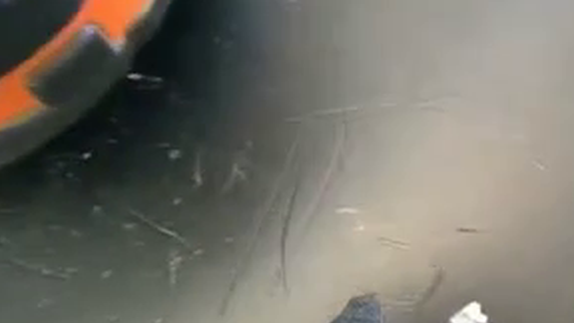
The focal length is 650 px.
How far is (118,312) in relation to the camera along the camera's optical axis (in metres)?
0.163

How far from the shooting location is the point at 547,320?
0.468ft

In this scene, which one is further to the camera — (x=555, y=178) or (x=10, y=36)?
(x=555, y=178)

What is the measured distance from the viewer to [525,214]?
15.0 cm

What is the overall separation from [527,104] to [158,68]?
0.096m

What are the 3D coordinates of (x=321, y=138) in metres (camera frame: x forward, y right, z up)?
(0.165, 0.009, 0.006)

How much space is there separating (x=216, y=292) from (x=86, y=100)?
5.2 cm

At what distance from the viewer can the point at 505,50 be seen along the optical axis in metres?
0.163

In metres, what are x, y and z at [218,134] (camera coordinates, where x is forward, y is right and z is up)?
(0.170, -0.017, 0.006)

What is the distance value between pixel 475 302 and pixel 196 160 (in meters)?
0.078

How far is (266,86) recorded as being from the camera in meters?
0.172

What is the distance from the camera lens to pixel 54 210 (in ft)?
0.568

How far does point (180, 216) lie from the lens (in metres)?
0.166

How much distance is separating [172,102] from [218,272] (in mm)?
46

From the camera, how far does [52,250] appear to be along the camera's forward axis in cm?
17.0

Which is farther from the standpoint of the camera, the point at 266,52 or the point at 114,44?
the point at 266,52

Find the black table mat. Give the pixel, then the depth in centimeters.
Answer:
[559,90], 15.7 centimeters
